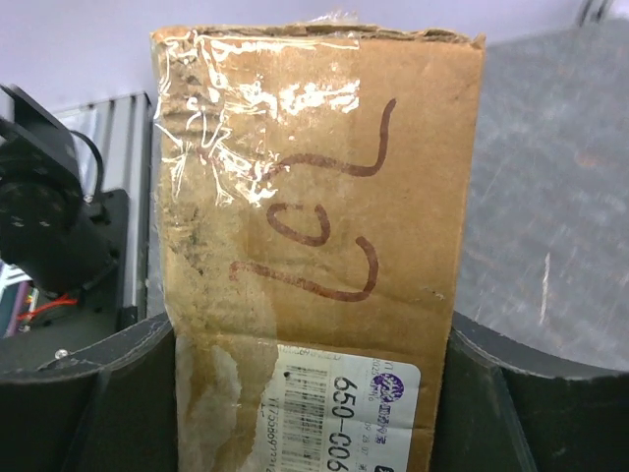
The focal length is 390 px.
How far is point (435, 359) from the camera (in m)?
0.083
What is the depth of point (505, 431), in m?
0.055
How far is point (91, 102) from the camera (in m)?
0.545
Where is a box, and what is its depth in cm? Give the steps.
Pixel: (317, 142)
Edges: (162, 248), (460, 248)
Span in the image = 460 - 162 = 298 px
Physical span: about 6.7 cm
Distance = focal length * physical span / span in the image = 390 * 6.7 / 298 = 8.8 cm
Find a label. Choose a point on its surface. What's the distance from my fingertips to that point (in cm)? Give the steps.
Where the fingertips would meet: at (307, 290), depth: about 14.9 cm
Label: at (337, 412), depth: about 8.8 cm
Ahead = object depth - fingertip depth = 8.8 - 14.9 = -6.1 cm
Right of the fingertips: about 0.8 cm
Down from the fingertips: about 2.0 cm
Straight-line distance = sqrt(ahead^2 + right^2 + down^2) = sqrt((-6.1)^2 + 0.8^2 + 2.0^2) = 6.5 cm
